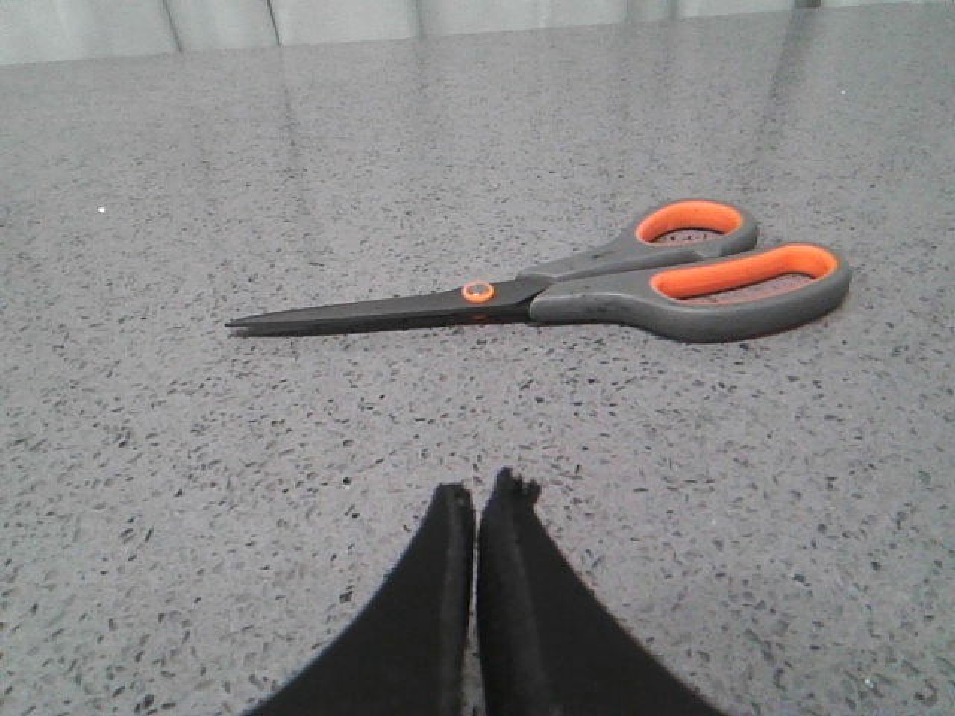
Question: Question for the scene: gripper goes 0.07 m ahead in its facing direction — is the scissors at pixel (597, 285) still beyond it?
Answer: yes

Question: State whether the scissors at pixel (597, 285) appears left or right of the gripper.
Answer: right

